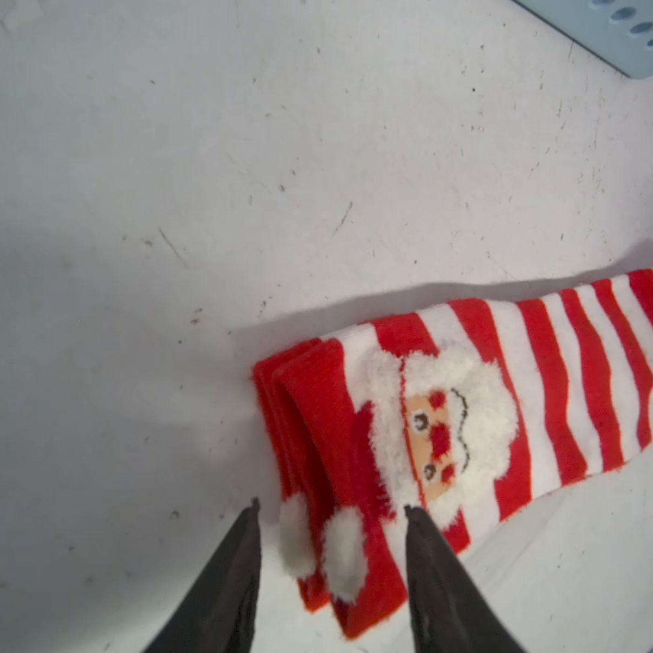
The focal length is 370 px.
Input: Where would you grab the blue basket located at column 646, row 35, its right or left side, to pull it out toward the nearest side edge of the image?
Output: Right
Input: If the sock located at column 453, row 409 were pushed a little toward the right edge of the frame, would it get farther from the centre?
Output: Yes
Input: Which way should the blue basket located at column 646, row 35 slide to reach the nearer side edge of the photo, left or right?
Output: Right
